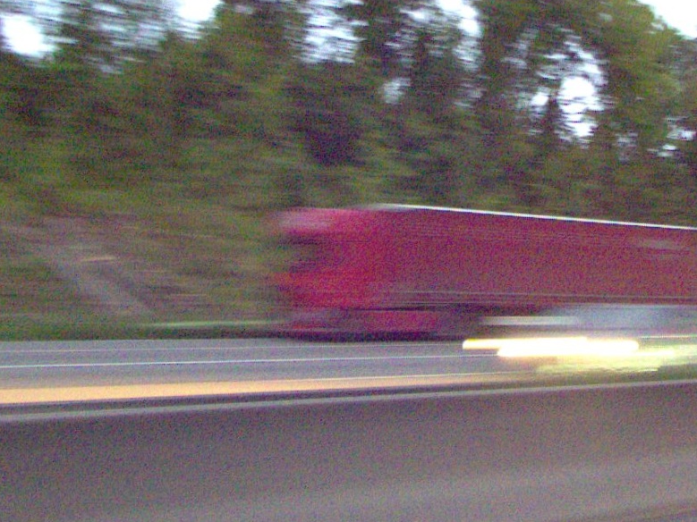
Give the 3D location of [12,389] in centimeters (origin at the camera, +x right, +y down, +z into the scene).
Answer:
(-528, 195, 1409)

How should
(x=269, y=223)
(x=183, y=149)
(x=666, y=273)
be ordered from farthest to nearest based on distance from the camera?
(x=183, y=149)
(x=269, y=223)
(x=666, y=273)

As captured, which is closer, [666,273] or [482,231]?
[482,231]

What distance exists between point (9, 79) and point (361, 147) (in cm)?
2316

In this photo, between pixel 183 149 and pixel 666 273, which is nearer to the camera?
pixel 666 273

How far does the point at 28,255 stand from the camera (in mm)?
39161

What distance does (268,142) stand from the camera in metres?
55.8

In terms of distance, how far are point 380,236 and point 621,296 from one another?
9986 mm

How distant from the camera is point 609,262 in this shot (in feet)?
101

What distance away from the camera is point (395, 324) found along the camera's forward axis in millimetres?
26657

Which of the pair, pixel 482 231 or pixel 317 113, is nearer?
pixel 482 231

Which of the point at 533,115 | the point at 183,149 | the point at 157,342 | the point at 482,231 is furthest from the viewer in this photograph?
the point at 533,115

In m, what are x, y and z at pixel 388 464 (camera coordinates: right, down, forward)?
(0.23, 1.09, 4.88)

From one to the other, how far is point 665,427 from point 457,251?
2184 centimetres

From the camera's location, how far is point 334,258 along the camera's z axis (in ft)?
87.0

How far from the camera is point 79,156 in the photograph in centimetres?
5218

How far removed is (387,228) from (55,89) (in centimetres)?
4023

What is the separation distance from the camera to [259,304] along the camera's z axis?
4045 centimetres

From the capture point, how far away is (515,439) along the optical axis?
5288 mm

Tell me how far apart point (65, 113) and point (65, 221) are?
21.1ft

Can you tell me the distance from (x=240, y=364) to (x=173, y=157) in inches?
1589

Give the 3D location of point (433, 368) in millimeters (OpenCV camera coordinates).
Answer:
(1819, 2189, 18564)

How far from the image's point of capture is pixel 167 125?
58333 mm
